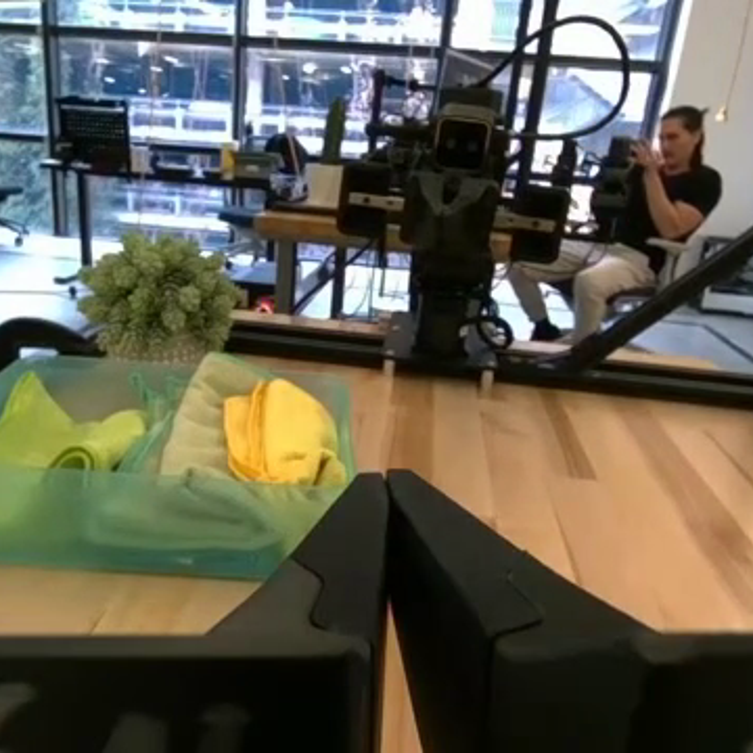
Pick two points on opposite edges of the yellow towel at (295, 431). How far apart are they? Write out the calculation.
Real span ≈ 7.1 cm
Opposite edges: (226, 431), (335, 431)
Apparent span = 335 - 226 = 109 px
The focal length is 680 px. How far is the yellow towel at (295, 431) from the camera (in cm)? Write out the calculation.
Distance = focal length × real span / apparent span = 680 × 7.1 / 109 = 44.3 cm
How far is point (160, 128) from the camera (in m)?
4.016
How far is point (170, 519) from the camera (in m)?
0.365
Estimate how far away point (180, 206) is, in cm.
404.7
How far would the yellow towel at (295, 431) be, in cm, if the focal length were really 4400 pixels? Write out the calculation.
Distance = focal length × real span / apparent span = 4400 × 7.1 / 109 = 286.6 cm
